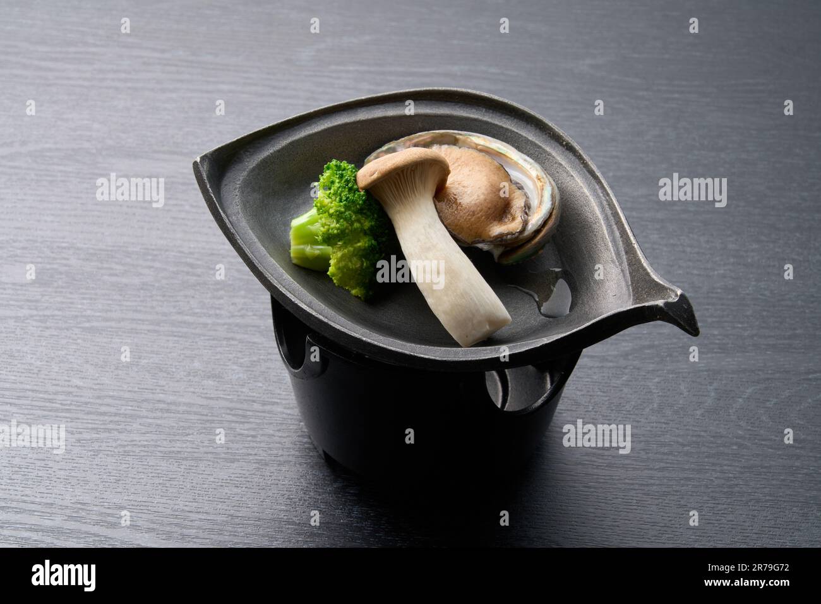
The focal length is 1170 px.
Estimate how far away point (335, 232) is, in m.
0.495
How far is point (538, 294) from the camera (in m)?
0.502
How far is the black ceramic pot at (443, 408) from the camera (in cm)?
52.3
